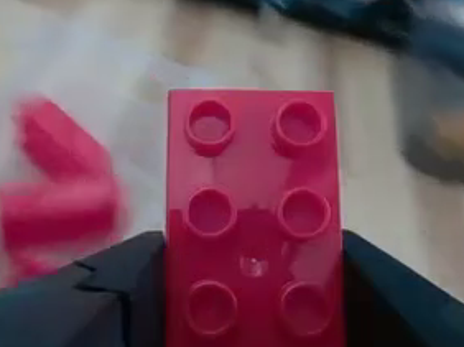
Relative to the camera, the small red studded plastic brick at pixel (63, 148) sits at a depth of 30 centimeters.
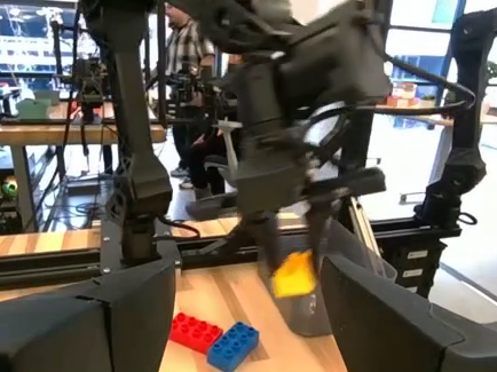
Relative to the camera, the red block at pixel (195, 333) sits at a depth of 44 centimeters.
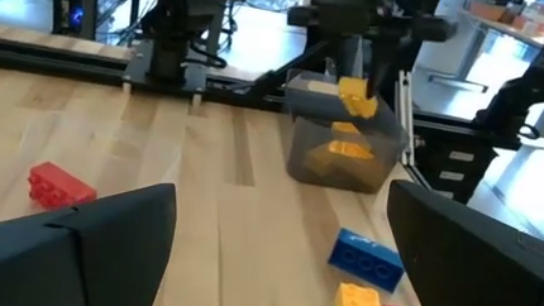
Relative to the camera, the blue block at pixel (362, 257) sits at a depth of 37 centimeters.
